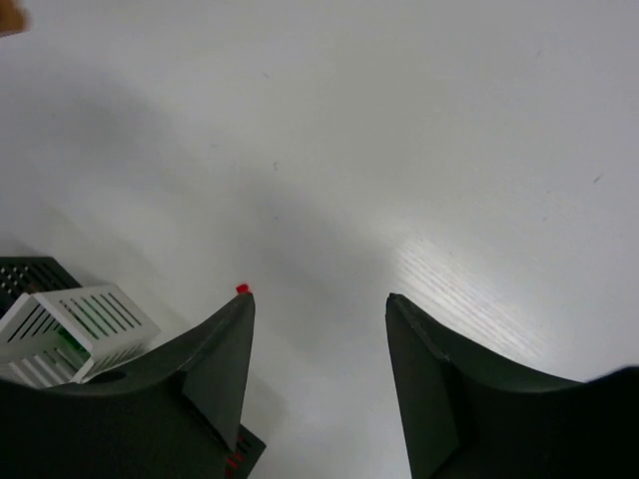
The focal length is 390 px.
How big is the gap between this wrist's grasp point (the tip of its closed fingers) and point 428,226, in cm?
26.3

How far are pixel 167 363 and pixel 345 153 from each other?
344 mm

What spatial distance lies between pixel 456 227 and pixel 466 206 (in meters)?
0.023

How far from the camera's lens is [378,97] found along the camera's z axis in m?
0.399

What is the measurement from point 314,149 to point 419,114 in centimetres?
11.2

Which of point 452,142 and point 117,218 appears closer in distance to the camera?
point 452,142

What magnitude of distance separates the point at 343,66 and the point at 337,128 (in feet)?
0.215

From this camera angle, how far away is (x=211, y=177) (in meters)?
0.419

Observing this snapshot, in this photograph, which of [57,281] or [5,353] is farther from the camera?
[57,281]

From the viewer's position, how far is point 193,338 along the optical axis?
98 mm

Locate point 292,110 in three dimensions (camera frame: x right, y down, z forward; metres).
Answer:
(-0.036, -0.140, 0.410)

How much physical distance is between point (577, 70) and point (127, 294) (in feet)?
1.685

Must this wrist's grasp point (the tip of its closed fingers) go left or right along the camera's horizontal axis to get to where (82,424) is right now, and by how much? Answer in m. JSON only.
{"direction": "left", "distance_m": 0.027}

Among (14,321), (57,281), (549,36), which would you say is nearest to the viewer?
(14,321)

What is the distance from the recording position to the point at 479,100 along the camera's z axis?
385mm

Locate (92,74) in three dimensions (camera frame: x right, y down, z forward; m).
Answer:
(-0.268, -0.194, 0.443)

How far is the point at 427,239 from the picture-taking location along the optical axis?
38.7cm

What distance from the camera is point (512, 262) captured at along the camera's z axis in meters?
0.375

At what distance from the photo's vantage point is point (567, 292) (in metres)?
0.367

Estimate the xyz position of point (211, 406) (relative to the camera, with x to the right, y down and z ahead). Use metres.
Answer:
(-0.027, 0.038, 0.091)

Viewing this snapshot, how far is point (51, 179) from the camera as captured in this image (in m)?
0.445

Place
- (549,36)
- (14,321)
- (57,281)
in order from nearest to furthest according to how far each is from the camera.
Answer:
(14,321) → (549,36) → (57,281)

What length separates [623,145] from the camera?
36.6 centimetres

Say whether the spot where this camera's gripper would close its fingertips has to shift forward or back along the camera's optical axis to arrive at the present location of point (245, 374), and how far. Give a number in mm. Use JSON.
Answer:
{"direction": "back", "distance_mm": 19}

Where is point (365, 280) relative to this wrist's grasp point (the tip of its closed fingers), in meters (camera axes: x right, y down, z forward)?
(0.042, 0.015, 0.244)

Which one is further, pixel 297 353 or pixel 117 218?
pixel 117 218

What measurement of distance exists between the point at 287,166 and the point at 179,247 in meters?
0.145
